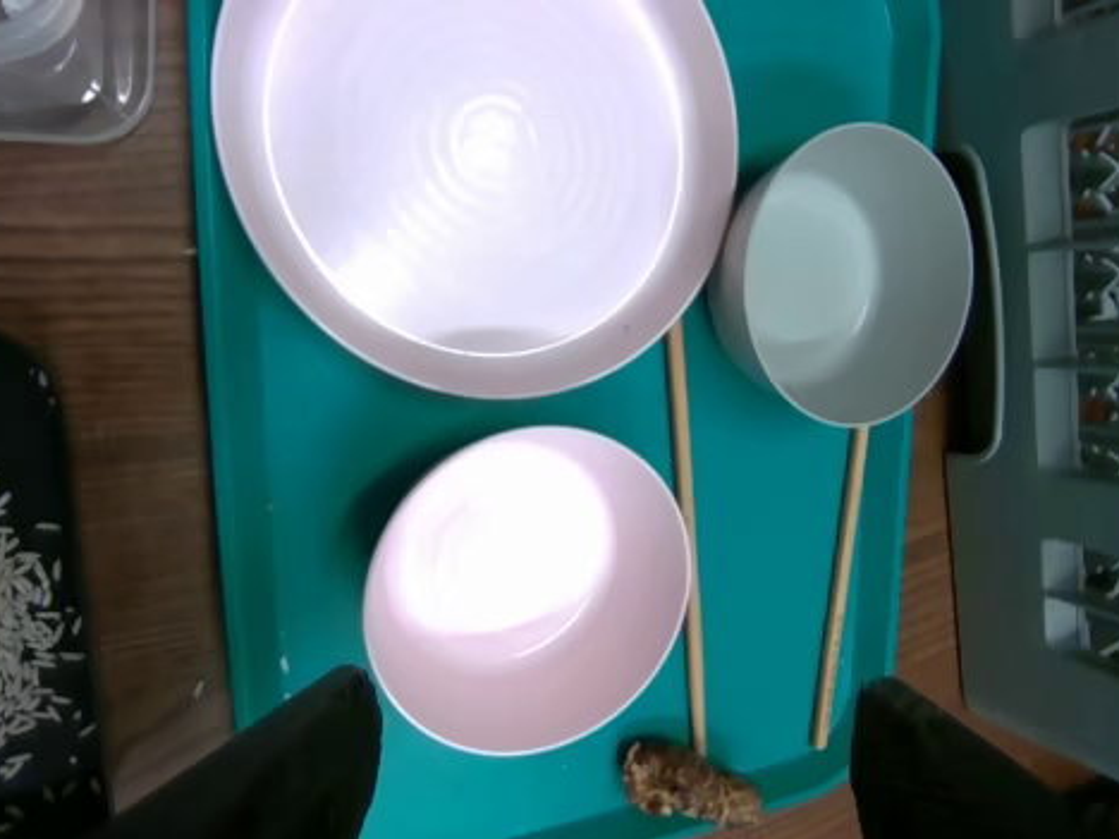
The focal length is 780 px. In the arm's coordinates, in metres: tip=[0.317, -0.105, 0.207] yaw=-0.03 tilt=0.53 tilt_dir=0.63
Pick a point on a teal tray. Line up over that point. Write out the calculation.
Teal tray: pixel (333, 433)
Where the gripper would land: (375, 446)
Gap right in the image: about -0.015 m
Gap up in the image: about 0.006 m
Image right, in the arm's axes = (cos(yaw), sin(yaw)) = (cos(-0.03), sin(-0.03)) = (1.000, -0.030)
Image up, in the arm's axes = (-sin(yaw), cos(yaw)) = (0.030, 1.000)
Move = gap right * image right + gap up * image up = -0.015 * (1.000, -0.030) + 0.006 * (0.030, 1.000) = (-0.015, 0.006) m
New position = tip + move = (0.317, -0.105) + (-0.015, 0.006) = (0.302, -0.099) m
Distance to move = sqrt((-0.015)^2 + 0.006^2) = 0.016 m
Already lined up (within 0.02 m)? 0.016 < 0.02, so yes
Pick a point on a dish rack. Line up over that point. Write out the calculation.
Dish rack: pixel (1086, 517)
Where the gripper would land: (375, 446)
Gap right in the image: about 0.298 m
Gap up in the image: about -0.039 m
Image right, in the arm's axes = (cos(yaw), sin(yaw)) = (cos(-0.03), sin(-0.03)) = (1.000, -0.030)
Image up, in the arm's axes = (-sin(yaw), cos(yaw)) = (0.030, 1.000)
Move = gap right * image right + gap up * image up = 0.298 * (1.000, -0.030) + (-0.039) * (0.030, 1.000) = (0.297, -0.048) m
New position = tip + move = (0.317, -0.105) + (0.297, -0.048) = (0.614, -0.153) m
Distance to move = sqrt(0.297^2 + (-0.048)^2) = 0.301 m
Already lined up (within 0.02 m)? 0.301 >= 0.02, so no
